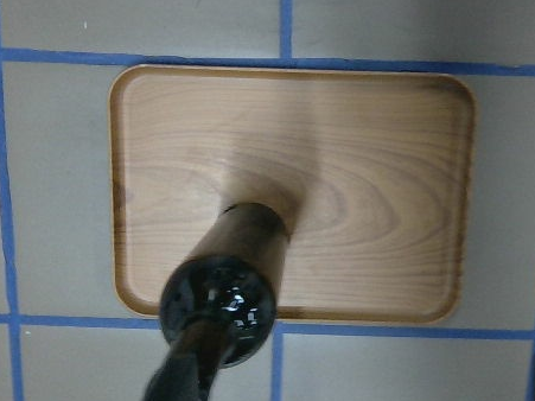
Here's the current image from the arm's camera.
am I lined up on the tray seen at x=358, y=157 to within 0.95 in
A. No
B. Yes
A
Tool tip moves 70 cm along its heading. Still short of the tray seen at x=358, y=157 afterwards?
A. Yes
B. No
B
